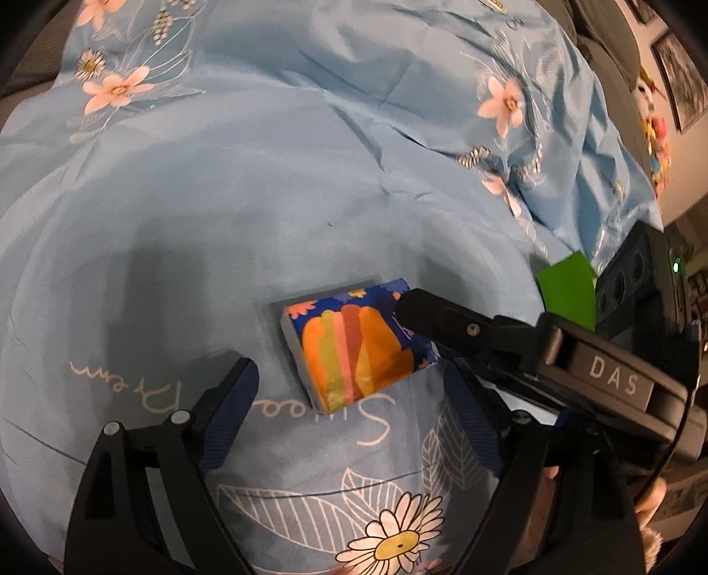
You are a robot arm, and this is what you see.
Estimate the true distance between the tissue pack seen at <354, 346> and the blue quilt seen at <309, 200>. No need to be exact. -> 117 millimetres
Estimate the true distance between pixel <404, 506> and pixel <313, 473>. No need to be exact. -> 60 millimetres
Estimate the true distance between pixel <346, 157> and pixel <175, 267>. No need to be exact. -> 181 millimetres
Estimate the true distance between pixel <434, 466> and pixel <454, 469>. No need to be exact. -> 19 millimetres
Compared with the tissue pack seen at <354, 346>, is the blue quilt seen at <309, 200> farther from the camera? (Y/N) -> Y
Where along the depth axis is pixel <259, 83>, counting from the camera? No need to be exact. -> 246 millimetres
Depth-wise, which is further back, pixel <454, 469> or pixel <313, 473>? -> Pixel <454, 469>
